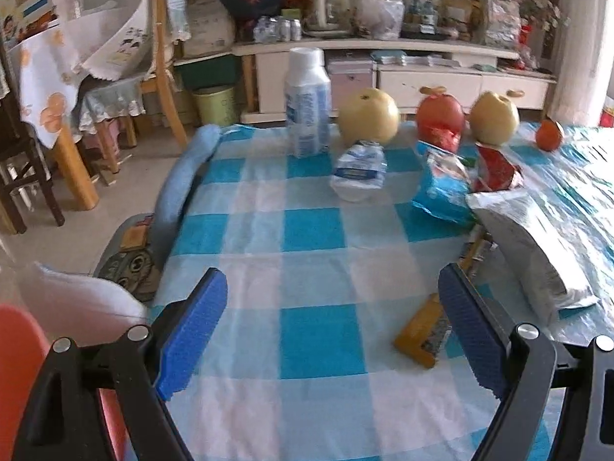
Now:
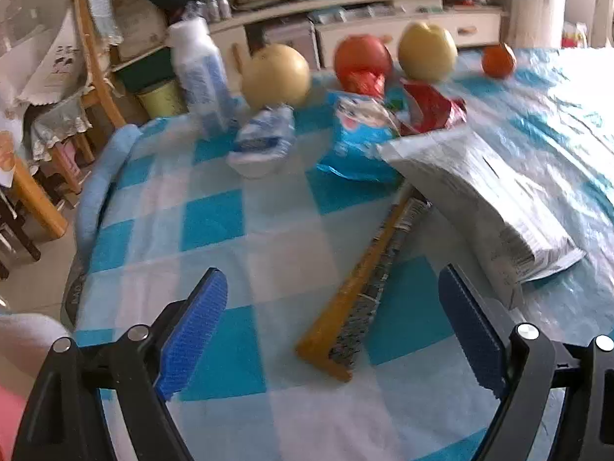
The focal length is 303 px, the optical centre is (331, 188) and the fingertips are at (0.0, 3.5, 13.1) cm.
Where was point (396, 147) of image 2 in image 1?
[478, 199]
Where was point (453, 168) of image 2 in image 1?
[519, 221]
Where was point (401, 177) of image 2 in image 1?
[474, 222]
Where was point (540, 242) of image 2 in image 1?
[571, 283]
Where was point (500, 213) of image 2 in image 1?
[548, 258]
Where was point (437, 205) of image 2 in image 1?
[500, 246]
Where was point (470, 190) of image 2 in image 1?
[530, 239]
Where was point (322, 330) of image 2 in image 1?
[418, 326]
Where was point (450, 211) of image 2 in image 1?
[509, 252]
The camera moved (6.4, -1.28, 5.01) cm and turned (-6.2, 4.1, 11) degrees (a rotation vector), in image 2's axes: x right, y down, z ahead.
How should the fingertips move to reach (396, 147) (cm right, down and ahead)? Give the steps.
Match in image 1: (478, 199)
Lens distortion: too large to triangulate
Depth by eye ≈ 19.7 cm
Right of the camera = (x - centre x) * depth / focal length = (396 - 331) * 19.7 / 303 = 4.2 cm
Down from the camera = (y - centre y) * depth / focal length = (147 - 188) * 19.7 / 303 = -2.7 cm
From the fingertips = (right, down, depth) - fingertips = (4.2, -2.7, 19.7) - (0.0, 3.5, 13.1) = (4.2, -6.2, 6.6) cm
Between the fingers? no
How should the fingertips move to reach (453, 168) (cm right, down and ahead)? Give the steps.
Match in image 1: (519, 221)
Lens distortion: too large to triangulate
Depth by eye ≈ 16.8 cm
Right of the camera ≈ 7.2 cm
Down from the camera ≈ -1.2 cm
From the fingertips = (right, down, depth) - fingertips = (7.2, -1.2, 16.8) - (0.0, 3.5, 13.1) = (7.2, -4.7, 3.7) cm
Between the fingers? no
